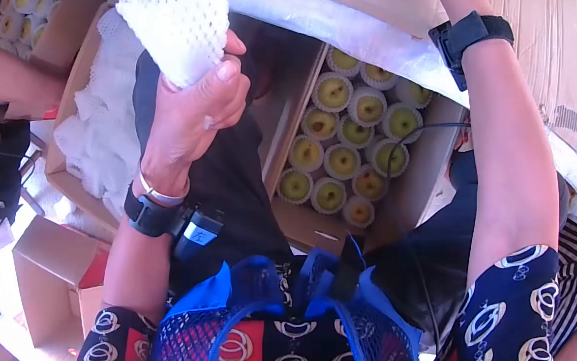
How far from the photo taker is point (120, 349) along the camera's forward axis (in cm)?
22.0

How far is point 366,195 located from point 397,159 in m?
0.109

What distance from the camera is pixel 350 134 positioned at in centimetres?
68.3

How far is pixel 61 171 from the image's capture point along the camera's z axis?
520mm

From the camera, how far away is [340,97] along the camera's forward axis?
1.972 ft

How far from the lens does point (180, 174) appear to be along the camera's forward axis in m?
0.259

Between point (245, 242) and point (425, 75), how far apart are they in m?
0.279

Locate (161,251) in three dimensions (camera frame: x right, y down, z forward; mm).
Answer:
(-127, 71, 279)

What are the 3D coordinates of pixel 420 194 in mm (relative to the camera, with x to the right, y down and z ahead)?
(252, 26, 536)

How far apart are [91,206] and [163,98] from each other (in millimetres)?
463

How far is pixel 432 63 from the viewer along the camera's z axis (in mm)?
294

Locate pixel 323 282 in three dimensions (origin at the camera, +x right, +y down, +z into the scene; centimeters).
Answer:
(4.1, 11.8, 33.4)

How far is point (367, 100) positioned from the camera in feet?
1.963

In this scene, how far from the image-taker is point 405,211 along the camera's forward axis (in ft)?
1.868

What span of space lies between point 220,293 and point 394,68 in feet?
0.976

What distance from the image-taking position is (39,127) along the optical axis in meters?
0.746
